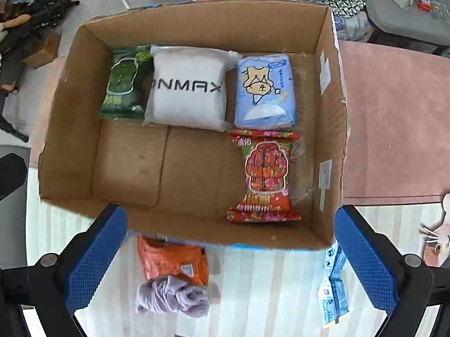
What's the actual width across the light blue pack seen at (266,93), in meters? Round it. 0.07 meters
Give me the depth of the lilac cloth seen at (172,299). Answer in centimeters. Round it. 26 centimeters
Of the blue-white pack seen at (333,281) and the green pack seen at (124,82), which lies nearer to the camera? The blue-white pack
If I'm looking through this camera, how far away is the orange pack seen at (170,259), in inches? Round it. 11 inches
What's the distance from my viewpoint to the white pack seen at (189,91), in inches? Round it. 12 inches
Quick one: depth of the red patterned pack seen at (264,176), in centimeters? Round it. 27 centimeters
